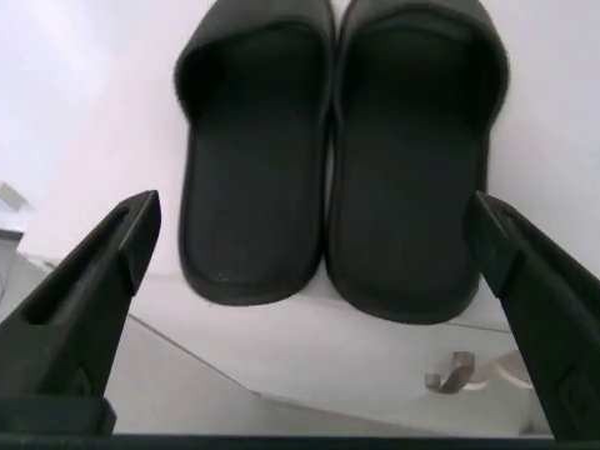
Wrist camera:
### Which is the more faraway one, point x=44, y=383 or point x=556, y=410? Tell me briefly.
Point x=556, y=410 is more distant.

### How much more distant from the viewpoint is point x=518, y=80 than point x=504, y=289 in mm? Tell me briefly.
I'd say 184 mm.

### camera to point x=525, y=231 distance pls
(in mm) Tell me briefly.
103 mm or so.

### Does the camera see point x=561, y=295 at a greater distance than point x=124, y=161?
no

